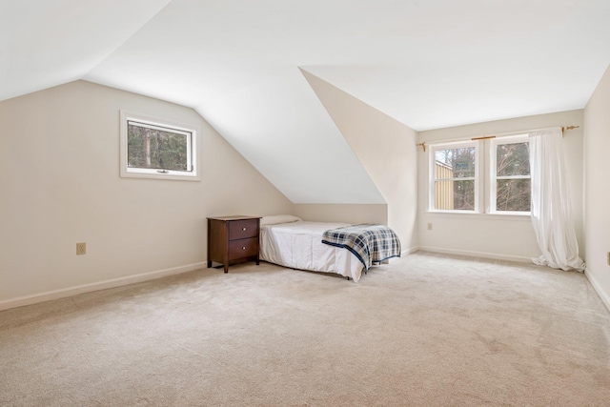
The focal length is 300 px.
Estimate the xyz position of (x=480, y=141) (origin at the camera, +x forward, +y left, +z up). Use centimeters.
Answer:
(475, -278, 98)

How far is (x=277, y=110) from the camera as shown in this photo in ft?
11.5

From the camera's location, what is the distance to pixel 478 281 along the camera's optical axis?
11.0ft

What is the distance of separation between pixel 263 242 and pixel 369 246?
158 cm

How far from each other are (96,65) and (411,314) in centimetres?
341

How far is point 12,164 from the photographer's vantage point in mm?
2582

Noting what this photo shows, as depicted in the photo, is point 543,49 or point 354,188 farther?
point 354,188

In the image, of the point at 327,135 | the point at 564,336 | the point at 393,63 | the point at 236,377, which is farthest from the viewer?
the point at 327,135

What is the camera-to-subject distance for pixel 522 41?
89.0 inches

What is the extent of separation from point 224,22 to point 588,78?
345 cm

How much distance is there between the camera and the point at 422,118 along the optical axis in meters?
4.52

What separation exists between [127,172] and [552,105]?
5.20 m

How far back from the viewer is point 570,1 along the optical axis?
178 cm

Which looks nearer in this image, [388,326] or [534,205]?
[388,326]

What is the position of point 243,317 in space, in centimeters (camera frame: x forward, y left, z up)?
(238, 49, -91)

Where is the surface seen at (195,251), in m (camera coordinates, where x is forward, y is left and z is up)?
(3.96, 1.44, -0.63)

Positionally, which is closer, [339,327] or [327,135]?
[339,327]

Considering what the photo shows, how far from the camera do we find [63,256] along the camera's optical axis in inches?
113

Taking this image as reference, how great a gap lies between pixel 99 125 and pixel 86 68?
71 centimetres

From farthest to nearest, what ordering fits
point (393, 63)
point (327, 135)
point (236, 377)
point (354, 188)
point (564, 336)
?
point (354, 188) > point (327, 135) > point (393, 63) > point (564, 336) > point (236, 377)

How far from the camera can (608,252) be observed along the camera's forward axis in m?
2.62

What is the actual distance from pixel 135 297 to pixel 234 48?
2407 millimetres

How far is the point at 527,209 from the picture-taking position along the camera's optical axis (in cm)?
444
